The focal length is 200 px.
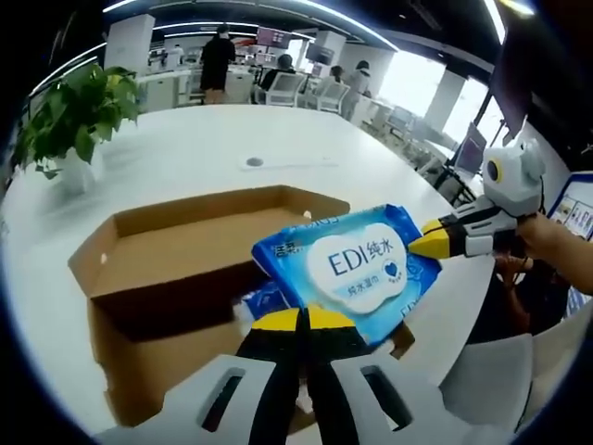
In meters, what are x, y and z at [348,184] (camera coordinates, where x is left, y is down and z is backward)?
(-0.116, -0.093, -0.494)

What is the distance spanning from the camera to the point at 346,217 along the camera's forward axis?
17.6 centimetres

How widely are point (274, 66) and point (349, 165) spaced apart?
2.968 meters

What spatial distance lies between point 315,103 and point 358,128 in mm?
2163

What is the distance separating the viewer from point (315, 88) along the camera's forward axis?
2.640 metres

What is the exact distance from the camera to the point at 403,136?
3856mm

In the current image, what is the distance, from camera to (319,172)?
19.45 inches

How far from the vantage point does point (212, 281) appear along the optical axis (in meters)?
0.162

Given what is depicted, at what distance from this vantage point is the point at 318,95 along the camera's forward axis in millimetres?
2613

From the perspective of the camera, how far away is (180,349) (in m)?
0.154

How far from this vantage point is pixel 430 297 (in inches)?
11.89

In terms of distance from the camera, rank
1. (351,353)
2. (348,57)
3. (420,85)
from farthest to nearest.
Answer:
(348,57) > (420,85) > (351,353)

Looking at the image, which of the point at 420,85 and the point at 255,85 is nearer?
the point at 255,85

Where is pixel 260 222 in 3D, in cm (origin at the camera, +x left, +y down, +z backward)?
(6.2, 0.3, -27.5)

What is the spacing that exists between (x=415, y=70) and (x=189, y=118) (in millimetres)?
5556

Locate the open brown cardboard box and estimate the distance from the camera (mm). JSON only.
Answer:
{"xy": [167, 247], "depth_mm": 193}

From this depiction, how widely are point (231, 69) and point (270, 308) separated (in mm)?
3258

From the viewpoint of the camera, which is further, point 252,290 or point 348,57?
point 348,57
